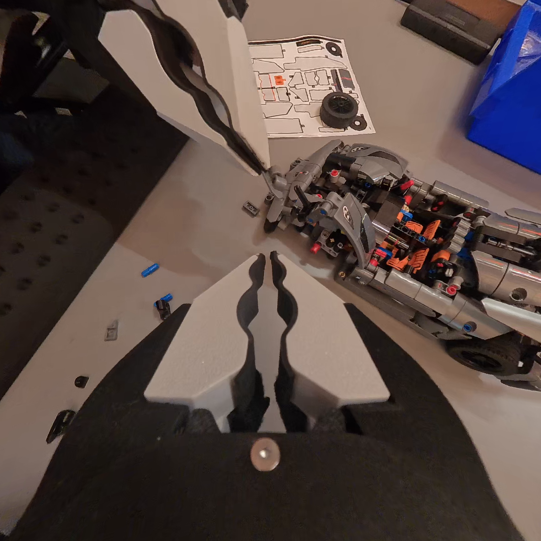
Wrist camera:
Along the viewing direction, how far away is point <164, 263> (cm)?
23.0
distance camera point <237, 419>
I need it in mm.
192
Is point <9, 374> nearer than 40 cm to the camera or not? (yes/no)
yes
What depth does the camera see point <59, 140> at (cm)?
23.7
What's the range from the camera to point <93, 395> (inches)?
2.5
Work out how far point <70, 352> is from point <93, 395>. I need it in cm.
18.0
